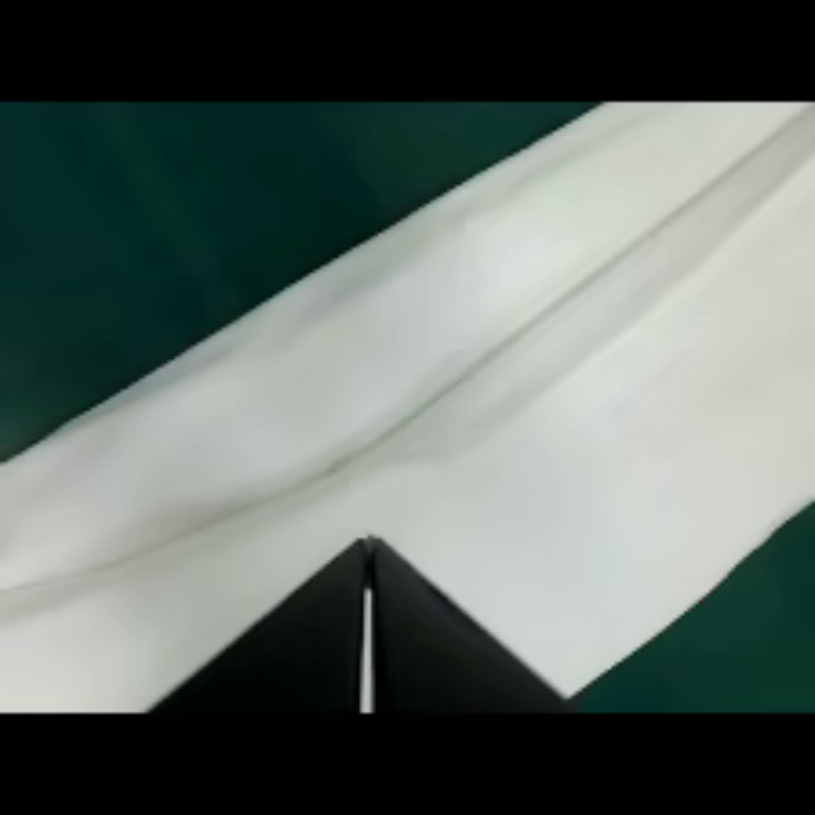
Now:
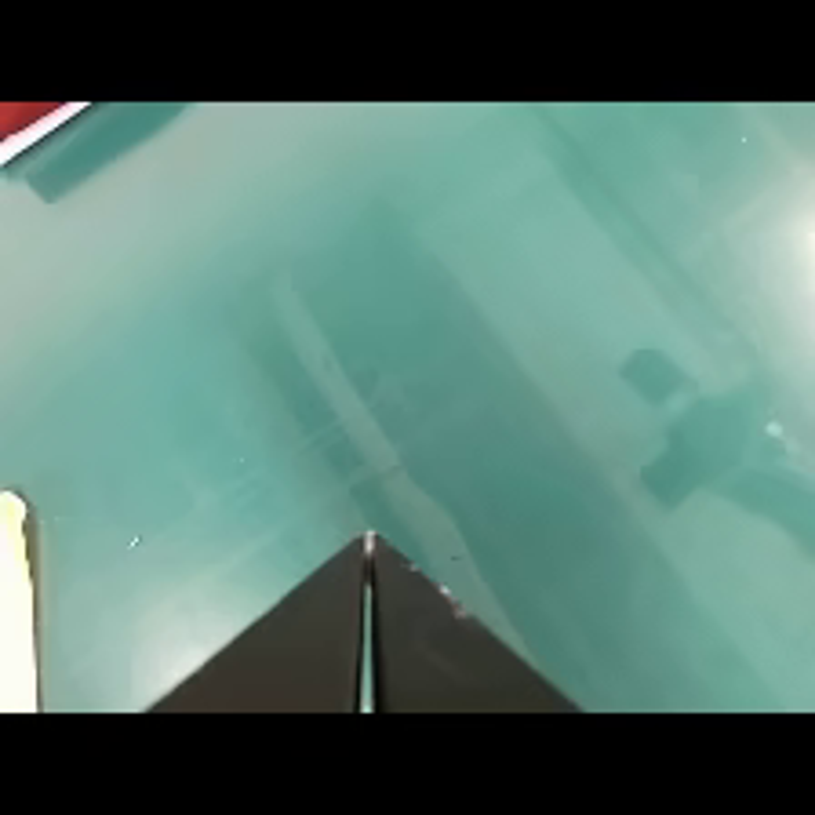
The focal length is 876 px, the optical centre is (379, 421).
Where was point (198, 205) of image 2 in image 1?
out of view
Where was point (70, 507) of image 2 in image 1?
out of view
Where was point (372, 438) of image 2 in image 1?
[267, 345]
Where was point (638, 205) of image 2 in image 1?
out of view
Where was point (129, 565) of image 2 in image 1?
out of view
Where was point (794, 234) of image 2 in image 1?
out of view
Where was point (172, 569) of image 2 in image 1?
out of view
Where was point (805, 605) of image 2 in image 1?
out of view
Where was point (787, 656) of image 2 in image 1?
out of view
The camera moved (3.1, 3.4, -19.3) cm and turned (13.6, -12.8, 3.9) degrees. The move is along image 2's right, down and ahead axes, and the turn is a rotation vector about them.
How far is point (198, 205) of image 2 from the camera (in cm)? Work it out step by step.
Same point in image 1: out of view, so can't triangulate
Depth ≈ 53.3 cm
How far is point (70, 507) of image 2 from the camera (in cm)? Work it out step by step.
Same point in image 1: out of view, so can't triangulate
Depth ≈ 48.8 cm
